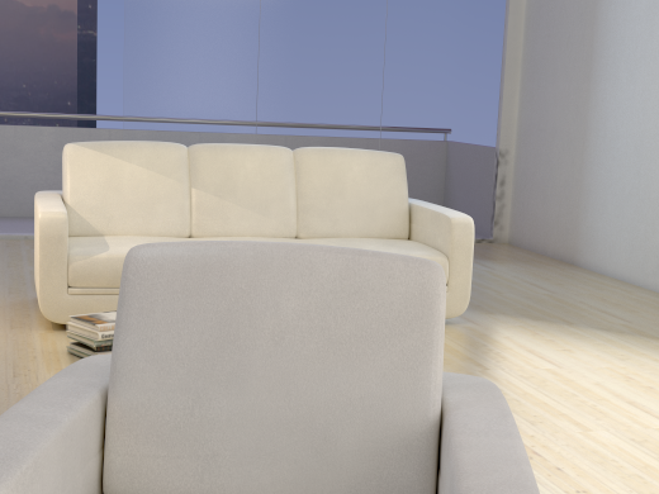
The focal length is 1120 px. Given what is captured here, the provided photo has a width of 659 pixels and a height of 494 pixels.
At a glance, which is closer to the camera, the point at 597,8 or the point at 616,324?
the point at 616,324

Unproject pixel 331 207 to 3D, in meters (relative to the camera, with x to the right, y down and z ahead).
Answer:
(0.01, -0.22, 6.11)

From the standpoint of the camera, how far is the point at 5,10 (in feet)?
45.8

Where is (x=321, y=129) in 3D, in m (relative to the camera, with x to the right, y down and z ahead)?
(-0.06, -0.90, 8.73)

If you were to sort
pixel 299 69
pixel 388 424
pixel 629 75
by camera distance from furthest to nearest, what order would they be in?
pixel 299 69 > pixel 629 75 > pixel 388 424

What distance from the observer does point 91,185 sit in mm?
5772

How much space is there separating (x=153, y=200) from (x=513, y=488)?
14.3ft

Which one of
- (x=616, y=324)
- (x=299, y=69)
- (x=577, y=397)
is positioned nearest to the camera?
(x=577, y=397)

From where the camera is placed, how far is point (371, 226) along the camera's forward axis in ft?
20.2

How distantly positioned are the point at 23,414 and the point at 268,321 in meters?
0.47

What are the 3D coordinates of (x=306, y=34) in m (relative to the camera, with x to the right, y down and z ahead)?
(-0.18, -1.60, 8.59)

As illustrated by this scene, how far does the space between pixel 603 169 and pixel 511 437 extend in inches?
242

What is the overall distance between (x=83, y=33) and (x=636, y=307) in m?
10.9

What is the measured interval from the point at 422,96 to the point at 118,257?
13.9ft

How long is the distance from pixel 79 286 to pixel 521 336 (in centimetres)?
217

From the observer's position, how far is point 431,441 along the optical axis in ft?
6.76

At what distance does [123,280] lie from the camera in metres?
2.17

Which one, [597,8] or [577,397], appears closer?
[577,397]

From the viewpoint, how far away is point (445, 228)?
5.79 m

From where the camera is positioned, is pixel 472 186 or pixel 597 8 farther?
pixel 472 186

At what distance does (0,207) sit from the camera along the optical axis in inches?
363

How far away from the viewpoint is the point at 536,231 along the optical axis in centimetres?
877

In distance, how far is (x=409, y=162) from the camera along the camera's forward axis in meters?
8.97
